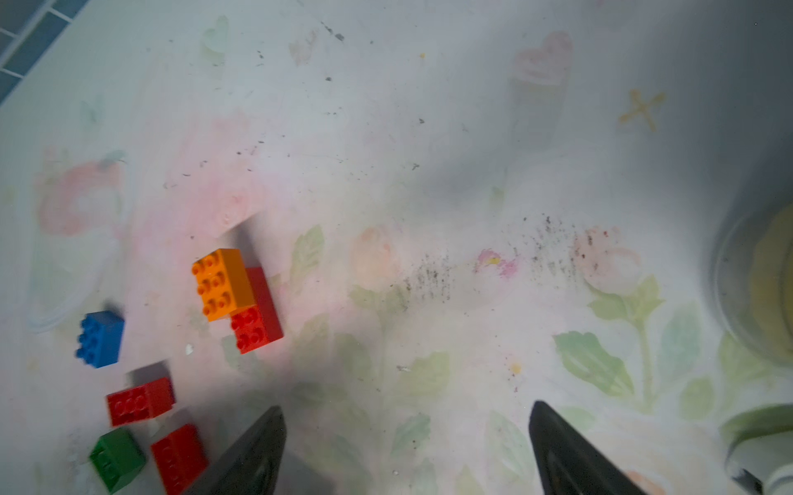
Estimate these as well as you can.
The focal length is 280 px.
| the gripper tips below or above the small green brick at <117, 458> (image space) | above |
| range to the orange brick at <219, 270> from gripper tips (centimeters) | 19.3 |
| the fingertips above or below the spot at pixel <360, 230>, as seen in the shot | below |
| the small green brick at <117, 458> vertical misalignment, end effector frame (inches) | 8.6 down |
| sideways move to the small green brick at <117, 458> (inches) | 11.8 left |
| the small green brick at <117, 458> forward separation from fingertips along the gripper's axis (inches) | 4.3 |
